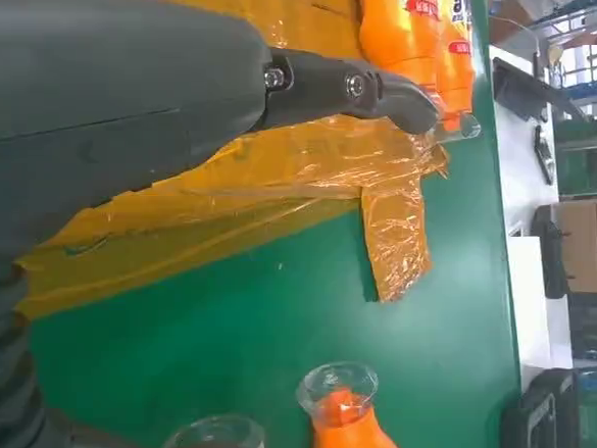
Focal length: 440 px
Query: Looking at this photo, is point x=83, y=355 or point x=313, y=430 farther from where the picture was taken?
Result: point x=313, y=430
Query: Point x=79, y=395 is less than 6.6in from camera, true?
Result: no
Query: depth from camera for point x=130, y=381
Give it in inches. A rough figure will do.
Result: 9in
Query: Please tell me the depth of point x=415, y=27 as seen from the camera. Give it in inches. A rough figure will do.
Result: 15in
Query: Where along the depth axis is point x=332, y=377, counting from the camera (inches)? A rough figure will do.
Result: 13in
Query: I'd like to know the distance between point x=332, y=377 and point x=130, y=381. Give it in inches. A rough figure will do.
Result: 6in
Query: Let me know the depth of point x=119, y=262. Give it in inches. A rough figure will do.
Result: 10in
